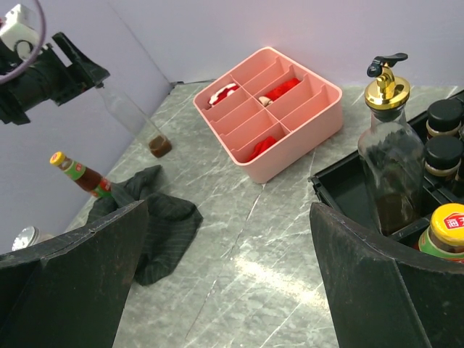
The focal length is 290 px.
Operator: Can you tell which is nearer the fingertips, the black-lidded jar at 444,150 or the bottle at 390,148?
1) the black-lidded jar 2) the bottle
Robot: 2)
